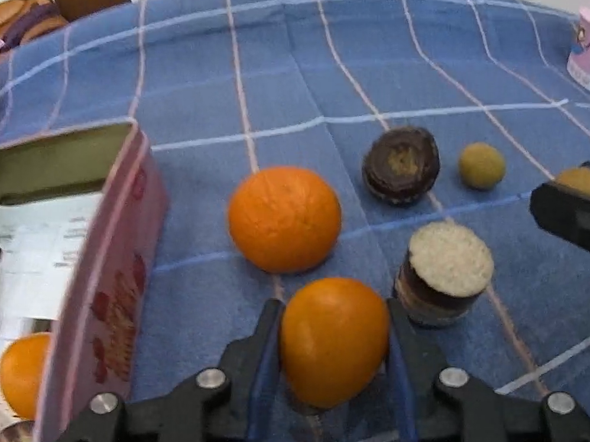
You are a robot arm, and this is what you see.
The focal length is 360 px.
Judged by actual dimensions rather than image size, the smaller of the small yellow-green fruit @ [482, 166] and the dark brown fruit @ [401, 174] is the small yellow-green fruit.
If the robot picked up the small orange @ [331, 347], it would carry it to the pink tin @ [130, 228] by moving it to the left in the frame.
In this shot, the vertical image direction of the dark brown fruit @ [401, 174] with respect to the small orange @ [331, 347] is up.
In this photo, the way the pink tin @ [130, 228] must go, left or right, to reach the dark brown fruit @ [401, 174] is right.
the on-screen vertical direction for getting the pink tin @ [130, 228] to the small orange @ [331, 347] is down
